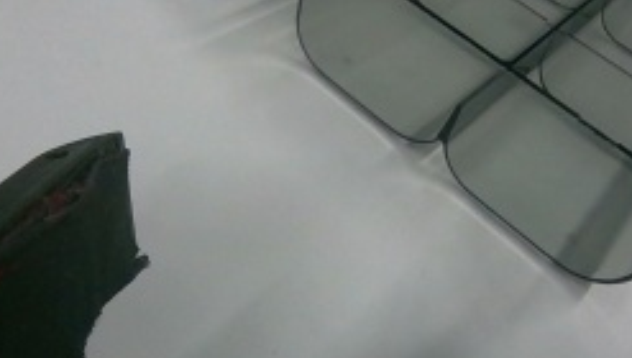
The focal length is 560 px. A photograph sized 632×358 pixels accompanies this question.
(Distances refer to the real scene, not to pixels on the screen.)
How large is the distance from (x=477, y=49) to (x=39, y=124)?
0.115m

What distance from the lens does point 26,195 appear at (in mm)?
69

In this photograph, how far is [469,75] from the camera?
0.137 metres

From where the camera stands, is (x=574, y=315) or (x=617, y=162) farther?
(x=574, y=315)

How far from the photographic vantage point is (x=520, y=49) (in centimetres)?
20.7

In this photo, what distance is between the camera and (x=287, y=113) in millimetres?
169

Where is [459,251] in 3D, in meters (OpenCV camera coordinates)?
(0.039, 0.020, 0.150)

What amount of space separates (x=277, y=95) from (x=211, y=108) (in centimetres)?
2.1

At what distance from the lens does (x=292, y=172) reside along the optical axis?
156 millimetres

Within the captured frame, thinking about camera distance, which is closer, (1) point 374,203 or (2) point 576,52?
(1) point 374,203

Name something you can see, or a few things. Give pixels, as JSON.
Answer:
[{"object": "clear plastic compartment box", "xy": [541, 52]}]

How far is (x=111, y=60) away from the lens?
6.63 inches

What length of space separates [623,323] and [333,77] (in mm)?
108

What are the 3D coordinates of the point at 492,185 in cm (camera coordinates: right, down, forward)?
(5.0, 0.2, 15.4)

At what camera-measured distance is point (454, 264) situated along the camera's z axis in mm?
148

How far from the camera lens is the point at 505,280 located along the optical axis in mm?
148

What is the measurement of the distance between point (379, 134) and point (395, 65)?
2.5 cm

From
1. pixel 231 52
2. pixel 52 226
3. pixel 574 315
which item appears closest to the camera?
pixel 52 226
